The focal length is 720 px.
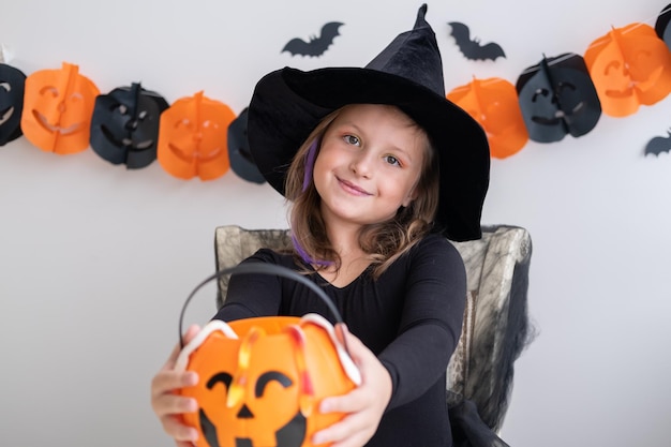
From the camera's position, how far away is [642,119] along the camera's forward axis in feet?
4.99

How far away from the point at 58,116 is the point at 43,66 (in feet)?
0.49

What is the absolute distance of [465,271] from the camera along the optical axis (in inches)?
46.3

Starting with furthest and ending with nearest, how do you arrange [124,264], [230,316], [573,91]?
1. [124,264]
2. [573,91]
3. [230,316]

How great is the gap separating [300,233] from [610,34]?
76 centimetres

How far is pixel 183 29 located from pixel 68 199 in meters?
0.50

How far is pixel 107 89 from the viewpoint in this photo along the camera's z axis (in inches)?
66.7

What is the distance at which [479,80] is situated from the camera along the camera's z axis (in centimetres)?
154

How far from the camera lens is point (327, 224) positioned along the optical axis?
49.5 inches

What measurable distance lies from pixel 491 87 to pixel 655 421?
2.77 ft

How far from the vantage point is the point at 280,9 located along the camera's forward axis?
164 centimetres

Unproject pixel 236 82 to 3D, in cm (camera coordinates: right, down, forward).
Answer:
(-23, -33, 166)

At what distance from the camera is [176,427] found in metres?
0.71

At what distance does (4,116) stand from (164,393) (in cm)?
120

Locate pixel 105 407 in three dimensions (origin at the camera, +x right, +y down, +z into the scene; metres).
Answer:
(-0.59, 0.47, 1.84)

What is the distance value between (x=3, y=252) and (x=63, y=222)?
0.18m

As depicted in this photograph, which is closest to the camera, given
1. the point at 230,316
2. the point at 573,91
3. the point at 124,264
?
the point at 230,316

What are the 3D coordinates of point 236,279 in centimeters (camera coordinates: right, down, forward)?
(-16, 9, 113)

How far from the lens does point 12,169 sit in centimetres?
175

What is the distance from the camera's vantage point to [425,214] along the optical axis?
1.22 m

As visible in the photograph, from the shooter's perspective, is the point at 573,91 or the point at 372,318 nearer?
the point at 372,318

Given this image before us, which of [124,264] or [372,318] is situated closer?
[372,318]

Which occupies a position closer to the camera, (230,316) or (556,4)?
(230,316)
